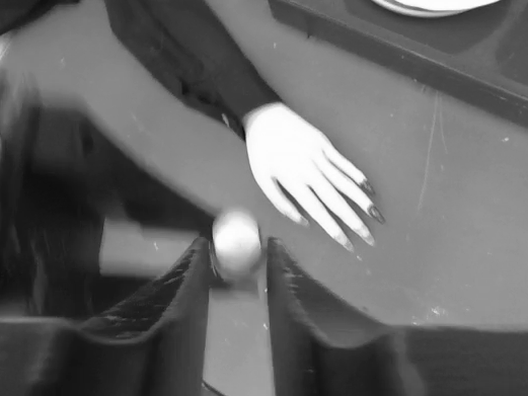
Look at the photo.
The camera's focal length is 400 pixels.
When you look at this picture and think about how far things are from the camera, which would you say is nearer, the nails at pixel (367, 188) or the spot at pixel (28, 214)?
spot at pixel (28, 214)
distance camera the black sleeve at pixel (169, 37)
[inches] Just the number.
18.2
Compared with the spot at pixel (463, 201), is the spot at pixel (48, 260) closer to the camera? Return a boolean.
True
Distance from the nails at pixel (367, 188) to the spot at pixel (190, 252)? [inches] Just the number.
12.5
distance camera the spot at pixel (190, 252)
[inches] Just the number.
4.9
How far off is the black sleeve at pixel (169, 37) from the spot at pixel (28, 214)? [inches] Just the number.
15.9
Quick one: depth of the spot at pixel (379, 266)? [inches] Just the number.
16.3
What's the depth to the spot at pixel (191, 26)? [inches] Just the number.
17.7
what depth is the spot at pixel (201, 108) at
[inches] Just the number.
17.8
